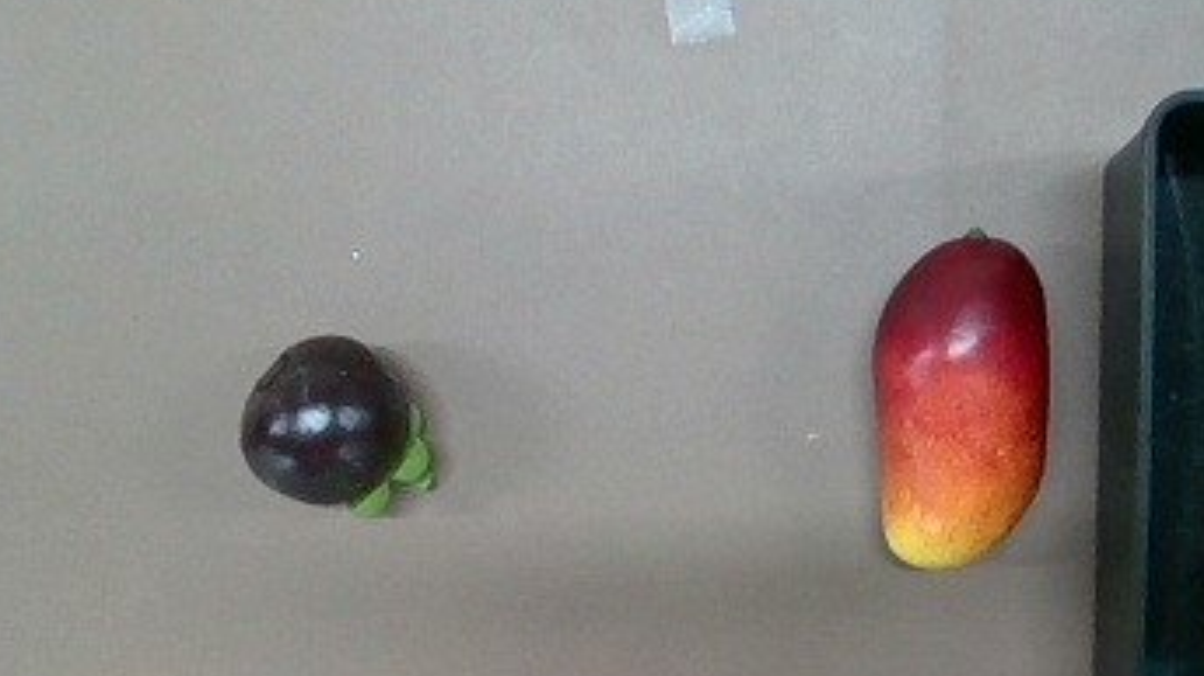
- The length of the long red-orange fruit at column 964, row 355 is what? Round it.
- 12 centimeters
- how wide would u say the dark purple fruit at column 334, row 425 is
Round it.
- 6 centimeters
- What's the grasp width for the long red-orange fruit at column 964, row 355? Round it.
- 6 centimeters
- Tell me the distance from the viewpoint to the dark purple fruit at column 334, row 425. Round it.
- 48 centimeters
